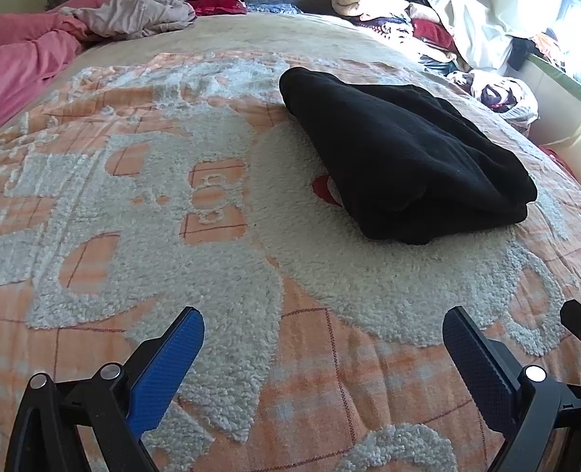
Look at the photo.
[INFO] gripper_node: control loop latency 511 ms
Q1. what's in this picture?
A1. A folded black garment lies on a patterned peach and grey bedspread, with gripper fingers at the lower edges and piles of clothes behind.

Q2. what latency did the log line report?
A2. The log reported a control loop latency of 511 ms.

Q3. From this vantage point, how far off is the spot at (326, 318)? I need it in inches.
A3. 6.2 inches

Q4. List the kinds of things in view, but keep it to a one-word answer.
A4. Fabrics

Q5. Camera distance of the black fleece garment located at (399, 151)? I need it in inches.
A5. 6.8 inches

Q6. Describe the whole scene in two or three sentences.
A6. A wrist or handheld camera looks over a bed-like surface covered in a peach and grey patterned cloth. A dark piece of clothing is folded over near the upper right, and two dark gripper fingers with blue inner faces show at the bottom. More fabric and clothes are heaped along the far edge, with pink cloth at the upper left.

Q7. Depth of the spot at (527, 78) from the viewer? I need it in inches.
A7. 47.9 inches

